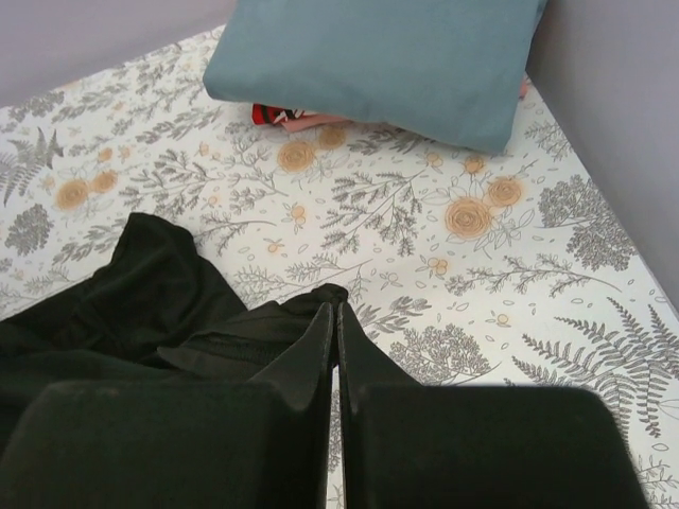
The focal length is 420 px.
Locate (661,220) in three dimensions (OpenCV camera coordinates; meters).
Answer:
(0.250, -0.030, 0.320)

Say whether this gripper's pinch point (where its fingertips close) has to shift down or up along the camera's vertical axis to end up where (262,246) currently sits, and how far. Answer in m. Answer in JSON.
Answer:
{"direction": "up", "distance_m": 0.031}

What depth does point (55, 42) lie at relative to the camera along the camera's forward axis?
510mm

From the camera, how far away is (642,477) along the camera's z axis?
0.275 meters

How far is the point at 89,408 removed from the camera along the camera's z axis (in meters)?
0.033

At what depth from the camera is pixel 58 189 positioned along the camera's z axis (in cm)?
47.1

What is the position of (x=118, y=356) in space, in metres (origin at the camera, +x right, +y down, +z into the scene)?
(-0.188, 0.083, 0.351)

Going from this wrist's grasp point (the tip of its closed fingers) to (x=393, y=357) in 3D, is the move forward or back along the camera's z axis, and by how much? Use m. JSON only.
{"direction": "forward", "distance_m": 0.185}

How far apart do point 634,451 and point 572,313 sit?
0.100 m

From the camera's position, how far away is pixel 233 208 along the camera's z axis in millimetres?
416

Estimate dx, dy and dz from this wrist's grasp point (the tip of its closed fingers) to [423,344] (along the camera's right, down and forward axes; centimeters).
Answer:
(6.9, 4.9, 18.5)

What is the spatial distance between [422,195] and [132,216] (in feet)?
0.893

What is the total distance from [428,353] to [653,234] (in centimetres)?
20.3

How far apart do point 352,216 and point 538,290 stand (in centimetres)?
17.0

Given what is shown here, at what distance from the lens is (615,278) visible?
0.324 meters

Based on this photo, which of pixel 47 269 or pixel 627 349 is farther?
pixel 47 269

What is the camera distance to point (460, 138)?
36.1cm

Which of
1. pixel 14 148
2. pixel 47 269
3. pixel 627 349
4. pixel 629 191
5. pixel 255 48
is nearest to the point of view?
pixel 627 349

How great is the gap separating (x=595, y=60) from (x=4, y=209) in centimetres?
62.4

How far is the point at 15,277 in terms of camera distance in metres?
0.437

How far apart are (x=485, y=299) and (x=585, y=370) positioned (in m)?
0.087

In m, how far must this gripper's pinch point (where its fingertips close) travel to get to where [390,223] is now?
0.239

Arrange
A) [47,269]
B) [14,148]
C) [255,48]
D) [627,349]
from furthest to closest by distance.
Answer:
1. [14,148]
2. [47,269]
3. [255,48]
4. [627,349]

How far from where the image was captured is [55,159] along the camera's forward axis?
49.1 centimetres

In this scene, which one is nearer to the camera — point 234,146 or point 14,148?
point 234,146

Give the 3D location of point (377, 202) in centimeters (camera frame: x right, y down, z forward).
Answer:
(3.5, -5.3, 38.8)

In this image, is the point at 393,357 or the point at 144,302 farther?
the point at 144,302
